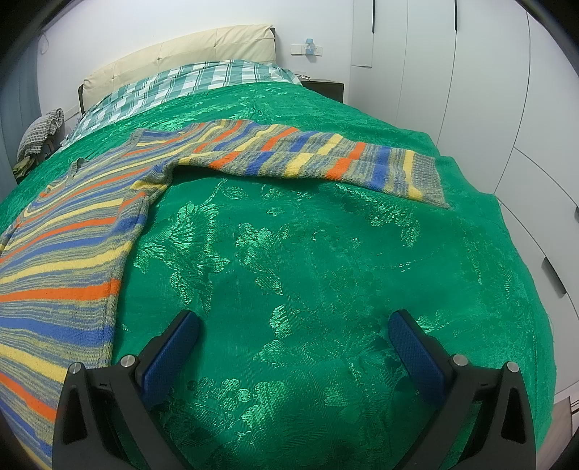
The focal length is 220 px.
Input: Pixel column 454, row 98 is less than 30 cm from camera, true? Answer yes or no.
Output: No.
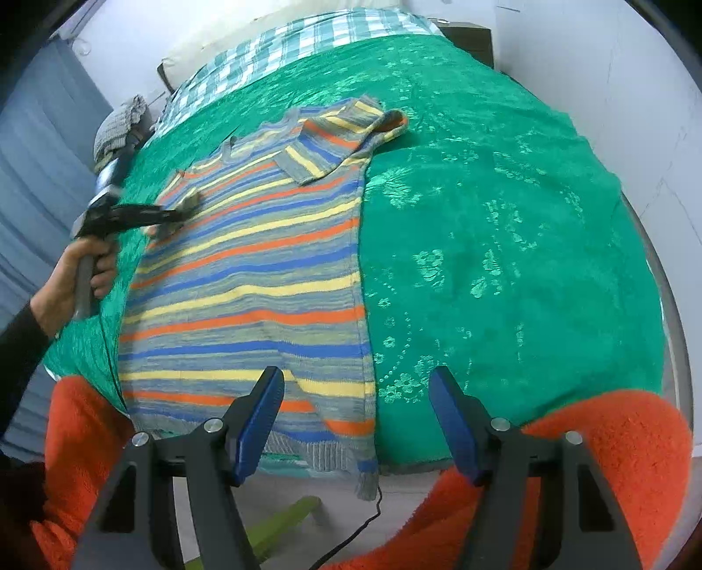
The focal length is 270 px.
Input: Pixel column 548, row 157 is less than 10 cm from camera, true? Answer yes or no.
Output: No.
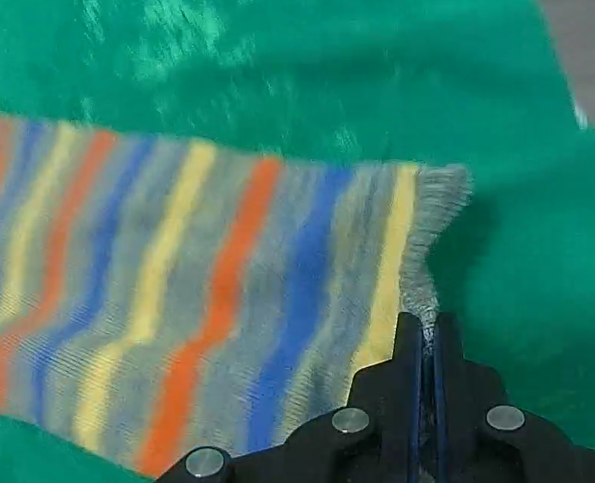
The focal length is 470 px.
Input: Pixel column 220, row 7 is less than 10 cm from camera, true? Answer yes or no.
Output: No.
